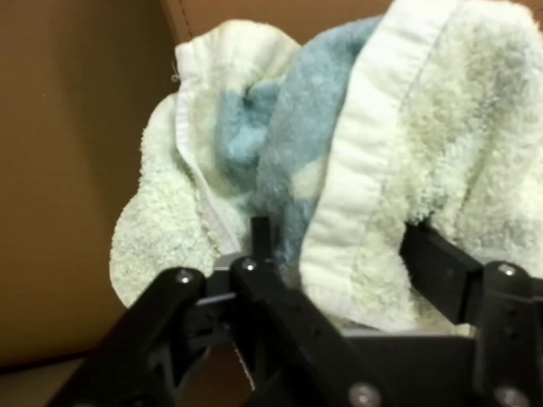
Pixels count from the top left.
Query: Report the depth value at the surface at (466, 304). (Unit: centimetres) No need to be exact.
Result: The scene depth at the surface at (466, 304) is 11 cm.
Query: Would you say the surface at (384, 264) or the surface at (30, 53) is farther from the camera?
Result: Checking the surface at (384, 264) against the surface at (30, 53), the farther from the camera turns out to be the surface at (30, 53).
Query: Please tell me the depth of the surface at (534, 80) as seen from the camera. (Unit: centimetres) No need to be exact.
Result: The camera sees the surface at (534, 80) at a depth of 12 cm.
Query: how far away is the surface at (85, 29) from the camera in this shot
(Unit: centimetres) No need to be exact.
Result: Measured from the camera, the surface at (85, 29) is 40 cm away.
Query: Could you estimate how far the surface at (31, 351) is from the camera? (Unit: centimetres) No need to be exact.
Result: The scene depth at the surface at (31, 351) is 55 cm.
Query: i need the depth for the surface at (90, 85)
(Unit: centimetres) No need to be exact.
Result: Measured from the camera, the surface at (90, 85) is 41 cm away.
